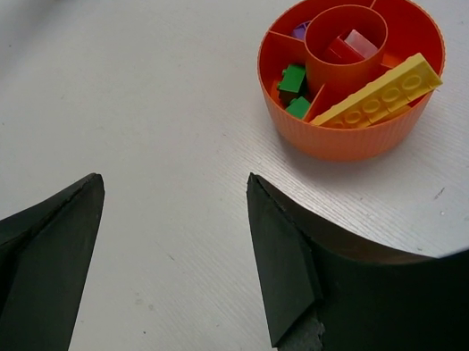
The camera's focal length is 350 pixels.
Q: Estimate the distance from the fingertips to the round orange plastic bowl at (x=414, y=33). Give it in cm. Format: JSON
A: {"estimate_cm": 28.8}
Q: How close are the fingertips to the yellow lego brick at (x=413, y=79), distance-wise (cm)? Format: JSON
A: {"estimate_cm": 21.5}
